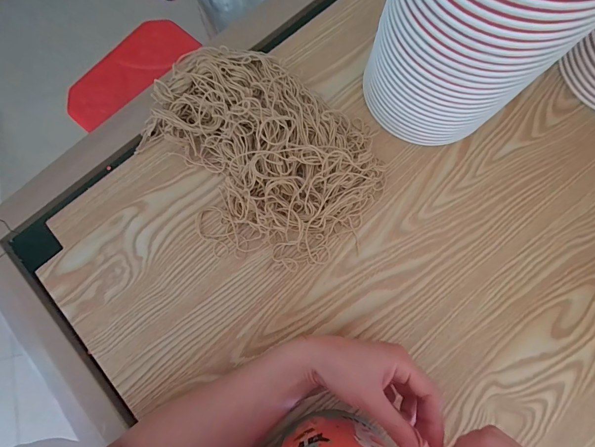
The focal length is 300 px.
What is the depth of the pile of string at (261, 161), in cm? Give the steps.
Endpoints: (155, 81), (352, 230)
True size ≈ 28.1 cm
Apparent size = √((352 - 155)² + (230 - 81)²) = 247 px
Depth = focal length × true size / apparent size = 300 × 28.1 / 247 = 34.1 cm
